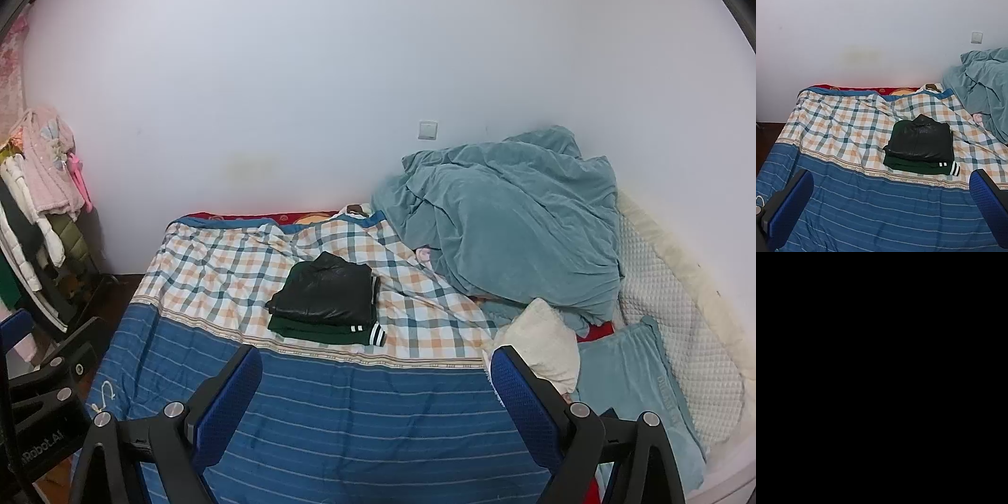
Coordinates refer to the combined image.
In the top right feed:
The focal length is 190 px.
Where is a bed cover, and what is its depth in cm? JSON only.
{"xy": [842, 127], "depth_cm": 100.7}
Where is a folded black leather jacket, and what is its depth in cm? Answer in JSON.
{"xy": [921, 137], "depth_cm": 86.3}
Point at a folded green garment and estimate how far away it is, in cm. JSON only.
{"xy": [920, 166], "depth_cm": 78.3}
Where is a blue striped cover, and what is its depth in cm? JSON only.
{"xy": [876, 229], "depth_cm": 59.2}
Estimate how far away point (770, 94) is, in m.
1.41
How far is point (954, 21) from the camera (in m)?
1.02
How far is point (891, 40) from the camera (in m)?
1.13
